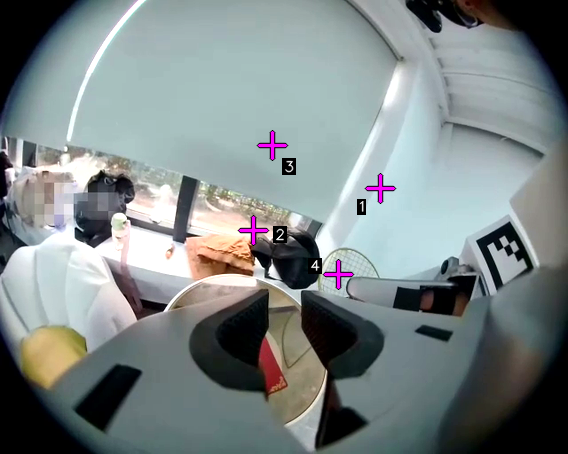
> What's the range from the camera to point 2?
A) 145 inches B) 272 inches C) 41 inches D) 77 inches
C
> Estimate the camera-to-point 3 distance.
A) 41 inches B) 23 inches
B
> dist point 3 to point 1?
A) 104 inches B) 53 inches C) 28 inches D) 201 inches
C
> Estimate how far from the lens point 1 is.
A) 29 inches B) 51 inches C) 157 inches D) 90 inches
A
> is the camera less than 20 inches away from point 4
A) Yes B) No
B
